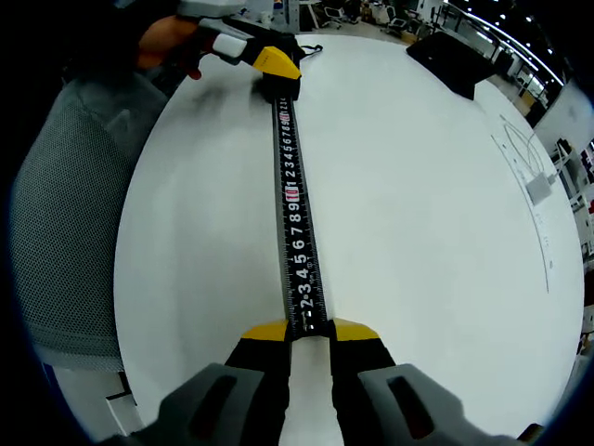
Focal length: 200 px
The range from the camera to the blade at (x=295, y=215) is 140 millimeters.
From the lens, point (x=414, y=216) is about 151 millimeters away.
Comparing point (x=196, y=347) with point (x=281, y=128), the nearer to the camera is point (x=196, y=347).
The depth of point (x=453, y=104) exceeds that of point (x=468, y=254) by 91 millimeters.
